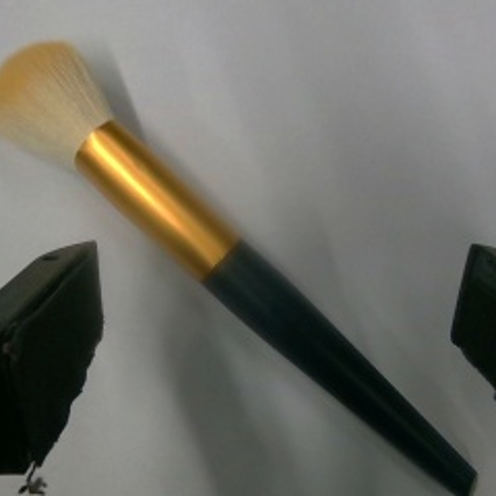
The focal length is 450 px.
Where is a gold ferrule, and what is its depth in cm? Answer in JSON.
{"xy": [116, 160], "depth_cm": 11.5}
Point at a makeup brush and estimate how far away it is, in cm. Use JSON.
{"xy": [46, 108], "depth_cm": 12.0}
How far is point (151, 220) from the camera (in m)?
0.118
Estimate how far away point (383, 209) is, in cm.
13.5
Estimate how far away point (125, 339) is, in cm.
13.0
